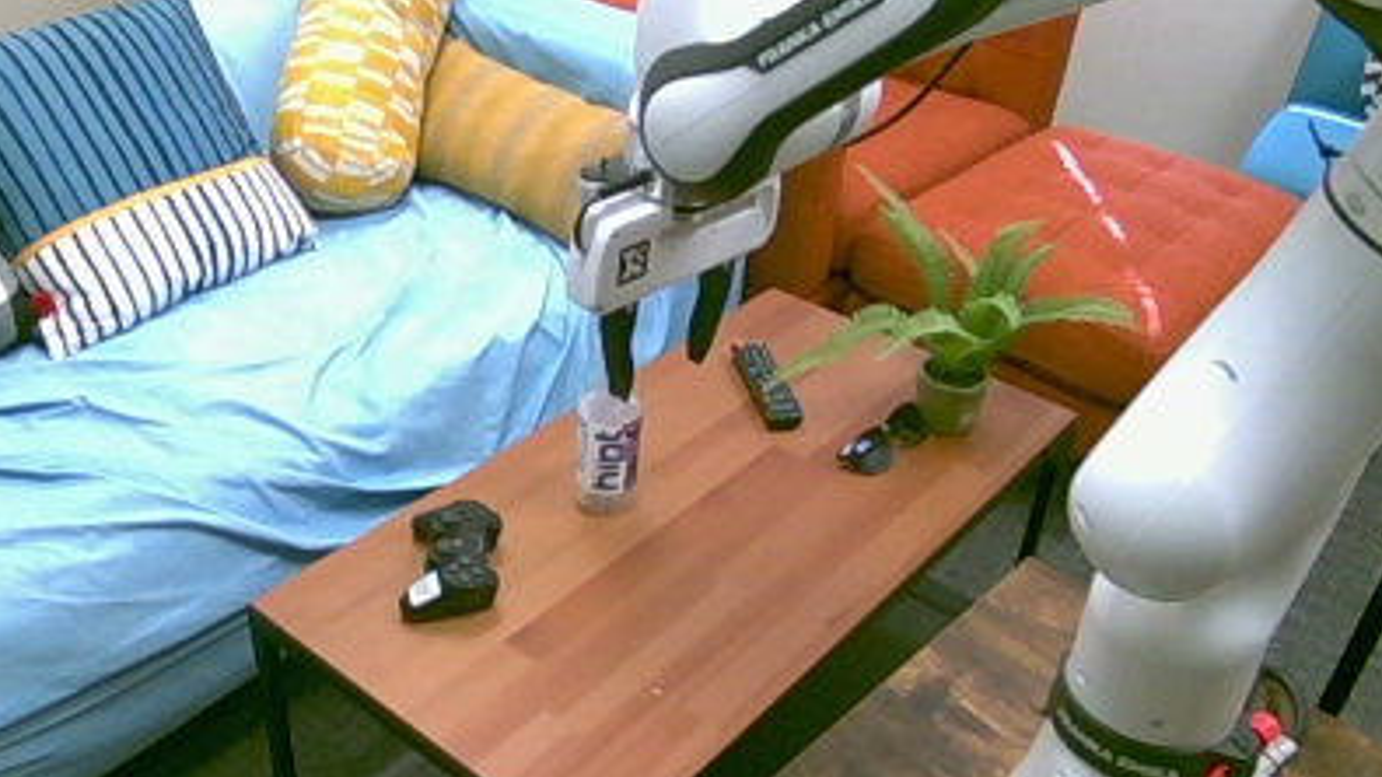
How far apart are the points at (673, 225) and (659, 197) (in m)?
0.04
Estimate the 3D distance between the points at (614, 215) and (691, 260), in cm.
9.6
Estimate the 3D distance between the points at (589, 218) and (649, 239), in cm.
5.8
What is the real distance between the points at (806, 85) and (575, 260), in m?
0.26
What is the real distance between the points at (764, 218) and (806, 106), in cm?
29.8
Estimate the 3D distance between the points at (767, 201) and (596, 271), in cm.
17.9
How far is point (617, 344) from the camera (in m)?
1.07
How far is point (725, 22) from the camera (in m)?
0.92
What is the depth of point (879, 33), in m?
0.76
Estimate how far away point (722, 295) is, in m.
1.12
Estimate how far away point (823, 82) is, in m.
0.79
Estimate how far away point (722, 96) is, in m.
0.82
